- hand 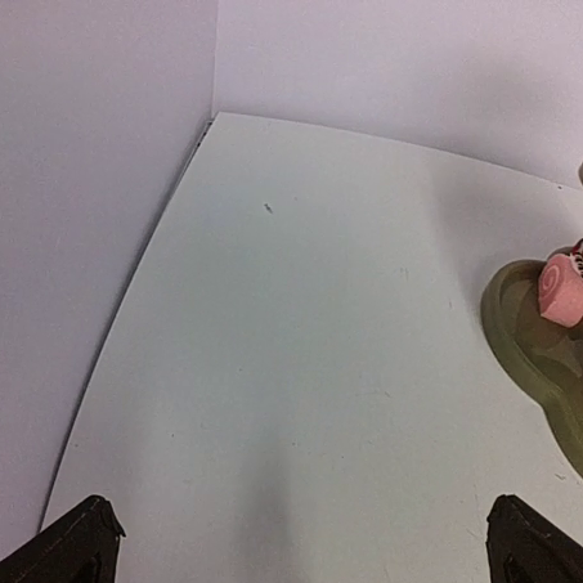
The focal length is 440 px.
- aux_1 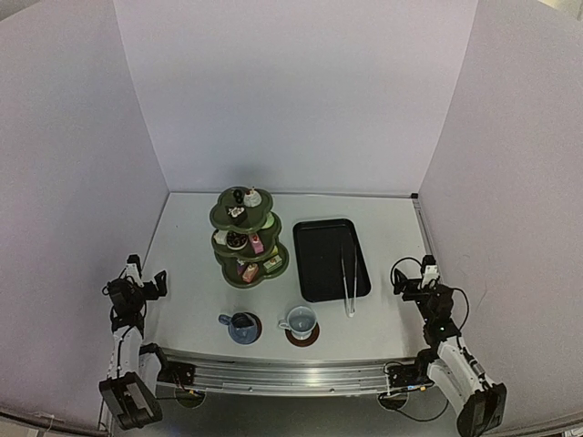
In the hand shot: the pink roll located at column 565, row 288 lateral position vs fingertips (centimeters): right: 21.7
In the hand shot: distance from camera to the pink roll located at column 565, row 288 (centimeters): 32.3
